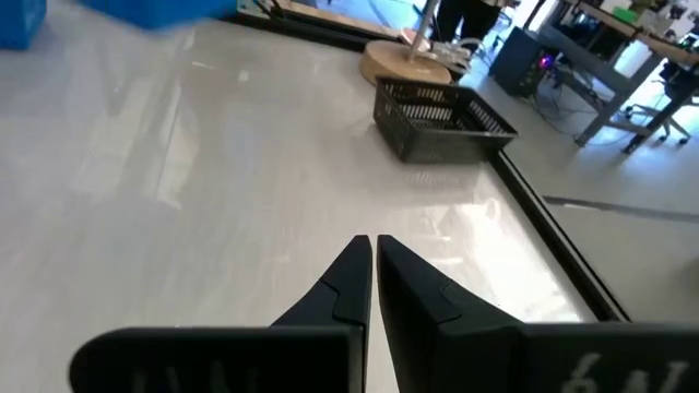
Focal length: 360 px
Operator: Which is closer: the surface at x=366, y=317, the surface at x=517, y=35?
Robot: The surface at x=366, y=317.
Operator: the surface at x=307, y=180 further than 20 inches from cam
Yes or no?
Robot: No.
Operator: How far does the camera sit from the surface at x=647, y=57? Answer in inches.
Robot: 104.4 inches.
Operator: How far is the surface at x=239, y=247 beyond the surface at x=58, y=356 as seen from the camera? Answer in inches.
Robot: 3.1 inches.
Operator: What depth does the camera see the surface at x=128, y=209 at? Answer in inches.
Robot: 9.9 inches.
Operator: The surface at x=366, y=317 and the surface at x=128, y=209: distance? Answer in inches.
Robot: 9.8 inches.
